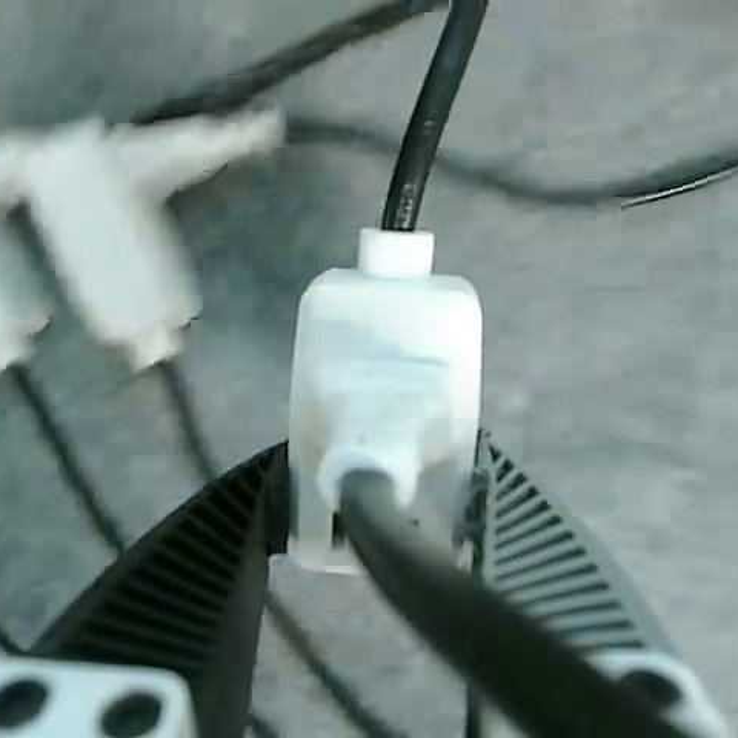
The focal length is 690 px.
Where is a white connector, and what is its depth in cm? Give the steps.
Location: (389, 331)
Endpoints: (290, 397), (478, 406)
Size in the image = sqrt((478 - 290)^2 + (406 - 397)^2) = 188 px
Physical size ≈ 3.3 cm
Depth = focal length * physical size / size in the image = 690 * 3.3 / 188 = 12.1 cm
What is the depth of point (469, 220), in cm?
21.9
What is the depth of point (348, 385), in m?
0.117
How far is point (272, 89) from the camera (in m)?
0.235
